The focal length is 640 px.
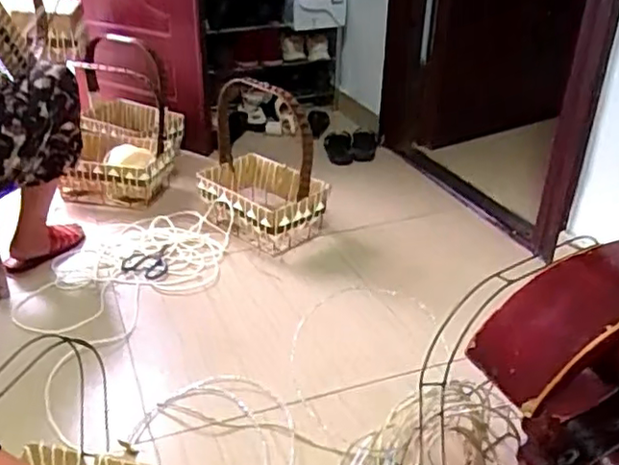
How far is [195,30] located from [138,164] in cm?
57.3

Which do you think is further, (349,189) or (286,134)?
(286,134)

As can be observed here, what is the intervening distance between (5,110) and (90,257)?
1.701 feet

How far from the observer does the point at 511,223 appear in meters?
1.856

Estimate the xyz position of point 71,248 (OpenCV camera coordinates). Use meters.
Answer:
(-0.660, 0.044, 1.724)

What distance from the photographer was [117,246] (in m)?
1.749

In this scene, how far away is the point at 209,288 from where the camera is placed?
5.206ft

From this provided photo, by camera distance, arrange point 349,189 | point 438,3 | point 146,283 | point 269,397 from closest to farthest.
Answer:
point 269,397, point 146,283, point 349,189, point 438,3

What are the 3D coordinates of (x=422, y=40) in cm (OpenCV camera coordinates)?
(46.5, -79.6, 273.7)

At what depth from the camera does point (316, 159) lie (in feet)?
7.693

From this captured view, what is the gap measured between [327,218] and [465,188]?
518mm

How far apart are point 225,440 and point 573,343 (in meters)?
0.740

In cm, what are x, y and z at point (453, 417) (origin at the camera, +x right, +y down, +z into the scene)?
(23.2, 30.1, 104.1)

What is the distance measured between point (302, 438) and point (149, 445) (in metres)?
0.287

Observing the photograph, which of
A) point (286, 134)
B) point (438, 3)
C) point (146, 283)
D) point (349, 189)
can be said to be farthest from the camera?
point (438, 3)

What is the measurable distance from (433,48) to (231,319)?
5.716 feet

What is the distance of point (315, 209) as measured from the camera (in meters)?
1.720

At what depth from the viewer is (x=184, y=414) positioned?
120.8 centimetres

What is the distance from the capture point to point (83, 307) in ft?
5.201

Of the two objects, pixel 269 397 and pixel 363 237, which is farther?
pixel 363 237

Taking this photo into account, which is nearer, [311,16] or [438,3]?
[311,16]

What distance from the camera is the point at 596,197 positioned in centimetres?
171.9

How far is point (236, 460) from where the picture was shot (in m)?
1.124
